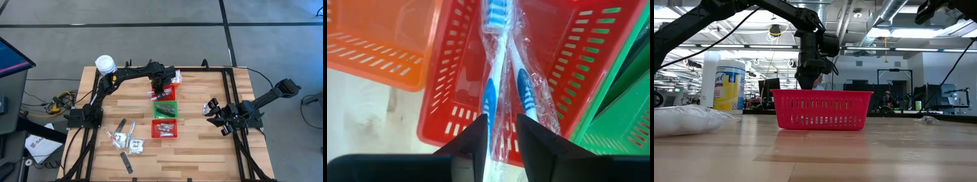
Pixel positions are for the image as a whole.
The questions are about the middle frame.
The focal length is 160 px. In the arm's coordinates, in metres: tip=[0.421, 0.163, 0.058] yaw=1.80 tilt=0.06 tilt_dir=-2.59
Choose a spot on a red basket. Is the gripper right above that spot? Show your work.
Red basket: at (453, 96)
Where the gripper would land: (500, 93)
Gap right in the picture ~ -0.049 m
Gap up in the picture ~ -0.002 m
Picture right, in the arm's axes = (cos(yaw), sin(yaw)) = (cos(1.80), sin(1.80)) = (-0.227, 0.974)
Picture up, in the arm's axes = (-sin(yaw), cos(yaw)) = (-0.974, -0.227)
Move = gap right * picture right + gap up * picture up = -0.049 * (-0.227, 0.974) + (-0.002) * (-0.974, -0.227) = (0.013, -0.047) m
Goal = tip + move = (0.421, 0.163) + (0.013, -0.047) = (0.434, 0.116) m
Length of the move = sqrt(0.013**2 + (-0.047)**2) = 0.049 m
Lined up (within 0.02 m)? 0.049 >= 0.02, so no
